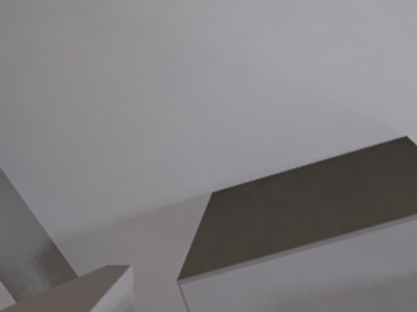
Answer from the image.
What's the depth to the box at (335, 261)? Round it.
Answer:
It's about 11 centimeters away.
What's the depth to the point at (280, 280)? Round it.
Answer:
It's about 11 centimeters away.
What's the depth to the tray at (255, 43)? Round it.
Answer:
It's about 15 centimeters away.
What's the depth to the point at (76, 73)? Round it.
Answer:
It's about 16 centimeters away.
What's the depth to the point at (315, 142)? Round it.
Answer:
It's about 16 centimeters away.
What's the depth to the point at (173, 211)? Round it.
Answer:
It's about 17 centimeters away.
